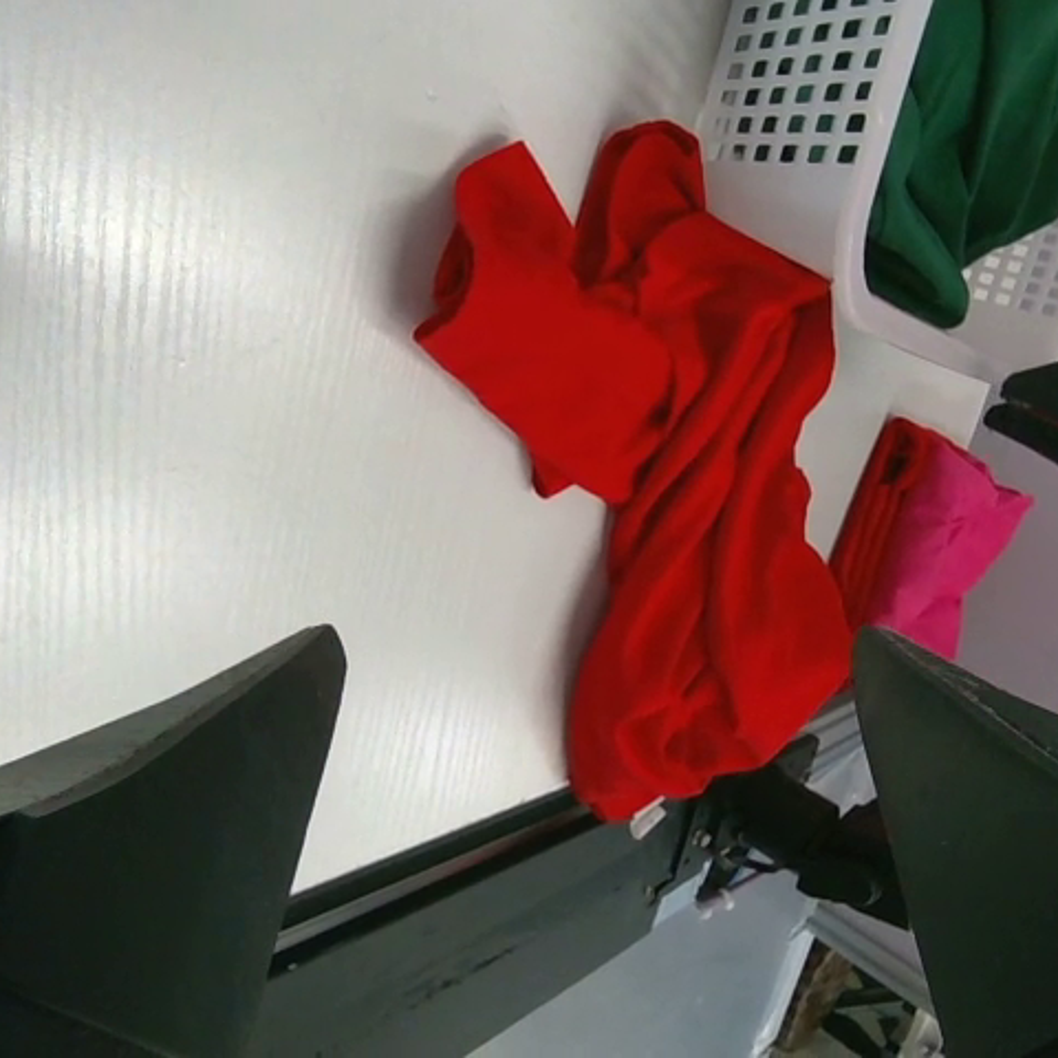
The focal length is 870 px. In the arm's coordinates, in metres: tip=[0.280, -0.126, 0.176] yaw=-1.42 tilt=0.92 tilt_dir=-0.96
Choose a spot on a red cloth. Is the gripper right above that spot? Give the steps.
Red cloth: pixel (649, 347)
Spot straight below the gripper: (159, 417)
Error right in the picture: about 0.172 m
Error up in the picture: about -0.014 m, after correcting for the viewing angle (in raw pixels, the point is above the landing spot)
Picture right, in the arm's axes = (cos(yaw), sin(yaw)) = (cos(-1.42), sin(-1.42)) = (0.150, -0.989)
Picture up, in the arm's axes = (-sin(yaw), cos(yaw)) = (0.989, 0.150)
Move = error right * picture right + error up * picture up = 0.172 * (0.150, -0.989) + (-0.014) * (0.989, 0.150) = (0.012, -0.172) m
Goal = tip + move = (0.280, -0.126) + (0.012, -0.172) = (0.292, -0.298) m
Distance to move = sqrt(0.012^2 + (-0.172)^2) = 0.172 m
Lined up (within 0.02 m)? 0.172 >= 0.02, so no
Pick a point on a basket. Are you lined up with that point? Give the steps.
Basket: pixel (810, 78)
Spot straight below the gripper: (159, 417)
Error right in the picture: about 0.224 m
Error up in the picture: about 0.079 m
Picture right, in the arm's axes = (cos(yaw), sin(yaw)) = (cos(-1.42), sin(-1.42)) = (0.150, -0.989)
Picture up, in the arm's axes = (-sin(yaw), cos(yaw)) = (0.989, 0.150)
Move = error right * picture right + error up * picture up = 0.224 * (0.150, -0.989) + 0.079 * (0.989, 0.150) = (0.112, -0.210) m
Goal = tip + move = (0.280, -0.126) + (0.112, -0.210) = (0.392, -0.336) m
Distance to move = sqrt(0.112^2 + (-0.210)^2) = 0.238 m
Lined up (within 0.02 m)? 0.238 >= 0.02, so no
